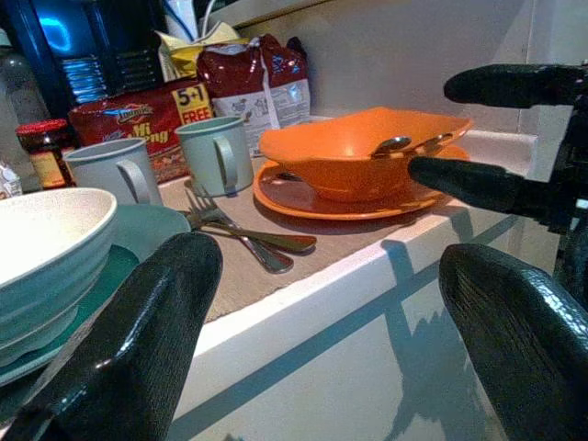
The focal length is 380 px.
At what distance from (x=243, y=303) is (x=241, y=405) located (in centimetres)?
7.6

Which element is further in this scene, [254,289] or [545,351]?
[254,289]

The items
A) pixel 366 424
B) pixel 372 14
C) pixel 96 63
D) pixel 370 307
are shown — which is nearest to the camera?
pixel 370 307

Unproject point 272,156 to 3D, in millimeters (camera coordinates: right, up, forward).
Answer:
(-22, 57, 322)

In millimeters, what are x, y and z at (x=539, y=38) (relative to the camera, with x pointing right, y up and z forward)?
(211, 162, 323)

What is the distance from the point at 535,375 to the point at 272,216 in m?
0.305

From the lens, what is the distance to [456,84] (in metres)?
0.221

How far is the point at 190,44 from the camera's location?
1.979 feet

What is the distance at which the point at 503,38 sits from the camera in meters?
0.345

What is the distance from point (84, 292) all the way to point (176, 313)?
16.2 cm

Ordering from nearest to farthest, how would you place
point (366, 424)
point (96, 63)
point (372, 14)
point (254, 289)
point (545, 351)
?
point (545, 351), point (254, 289), point (366, 424), point (372, 14), point (96, 63)

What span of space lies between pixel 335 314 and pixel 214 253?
182mm

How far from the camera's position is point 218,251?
9.8 centimetres

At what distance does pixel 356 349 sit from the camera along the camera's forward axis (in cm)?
31.8

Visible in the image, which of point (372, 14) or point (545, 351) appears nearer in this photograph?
point (545, 351)

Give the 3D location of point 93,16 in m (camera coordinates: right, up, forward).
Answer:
(-0.331, 0.334, 0.596)

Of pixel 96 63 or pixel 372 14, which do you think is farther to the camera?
pixel 96 63

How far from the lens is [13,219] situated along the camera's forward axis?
0.267 meters

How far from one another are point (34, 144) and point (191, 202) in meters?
0.239

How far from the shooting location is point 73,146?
50.5cm

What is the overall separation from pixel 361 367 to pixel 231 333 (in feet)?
0.531

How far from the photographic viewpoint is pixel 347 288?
0.859ft

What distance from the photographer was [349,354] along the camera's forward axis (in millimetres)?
315
